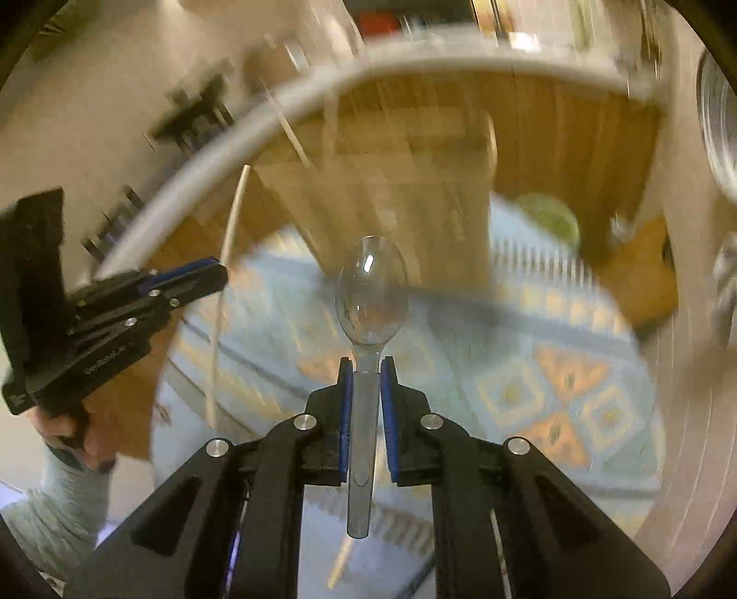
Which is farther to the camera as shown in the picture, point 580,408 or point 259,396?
point 259,396

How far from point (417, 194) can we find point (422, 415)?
153 millimetres

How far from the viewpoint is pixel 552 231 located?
3.036 feet

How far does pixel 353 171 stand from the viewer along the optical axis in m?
0.186

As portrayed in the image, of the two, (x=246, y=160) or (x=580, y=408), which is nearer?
(x=580, y=408)

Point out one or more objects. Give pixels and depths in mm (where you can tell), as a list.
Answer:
- clear plastic spoon (371,295)
- blue patterned mat (530,369): 209 mm

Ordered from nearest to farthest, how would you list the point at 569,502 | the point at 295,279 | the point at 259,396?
1. the point at 569,502
2. the point at 259,396
3. the point at 295,279

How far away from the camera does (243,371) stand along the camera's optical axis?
0.948ft

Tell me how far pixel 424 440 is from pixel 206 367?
0.321 metres

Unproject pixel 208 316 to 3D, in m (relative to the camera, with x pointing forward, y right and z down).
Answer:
(0.353, -0.222, 0.022)

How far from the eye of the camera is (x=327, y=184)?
206 millimetres

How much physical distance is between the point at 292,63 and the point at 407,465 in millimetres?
1291

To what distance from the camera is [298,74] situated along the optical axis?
2.851ft

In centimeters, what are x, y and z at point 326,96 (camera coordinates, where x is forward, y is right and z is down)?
(69.4, -12.3, -61.8)

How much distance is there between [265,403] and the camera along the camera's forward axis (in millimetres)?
262

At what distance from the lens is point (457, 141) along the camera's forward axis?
7.91 inches

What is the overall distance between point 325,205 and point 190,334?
0.279m

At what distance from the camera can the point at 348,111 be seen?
794 mm
